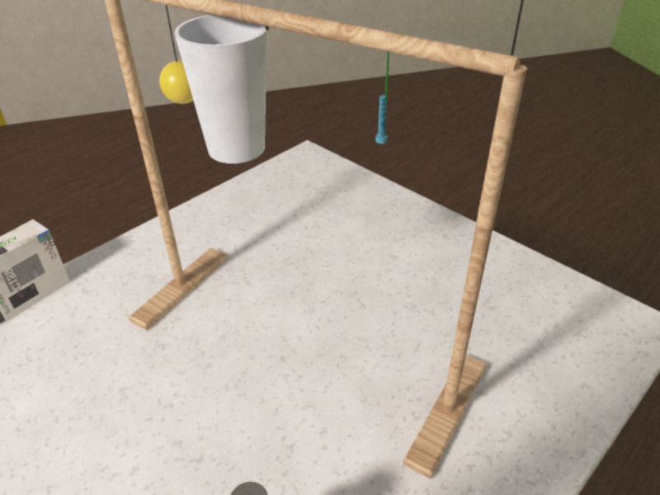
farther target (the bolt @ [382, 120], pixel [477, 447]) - Pixel [477, 447]
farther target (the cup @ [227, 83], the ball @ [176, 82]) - The ball
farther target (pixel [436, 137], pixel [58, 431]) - Pixel [436, 137]
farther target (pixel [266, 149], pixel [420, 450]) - Pixel [266, 149]
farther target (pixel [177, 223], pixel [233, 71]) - Pixel [177, 223]
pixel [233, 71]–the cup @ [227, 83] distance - 0.012 meters
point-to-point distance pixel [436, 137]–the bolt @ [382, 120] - 2.408 meters
